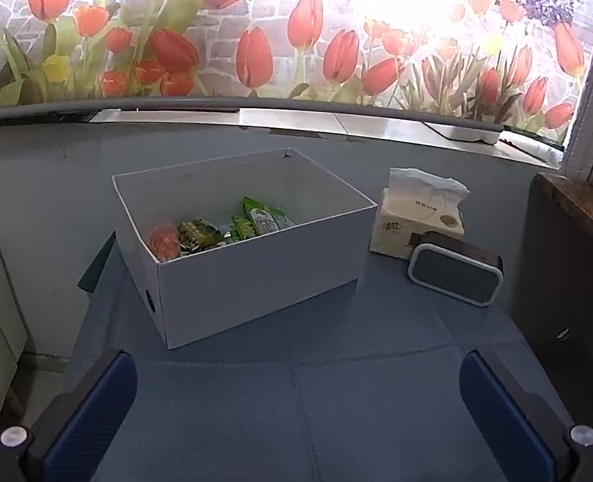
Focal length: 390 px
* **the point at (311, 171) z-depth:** 594 millimeters
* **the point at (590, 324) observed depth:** 1189 millimeters
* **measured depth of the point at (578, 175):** 792 millimeters
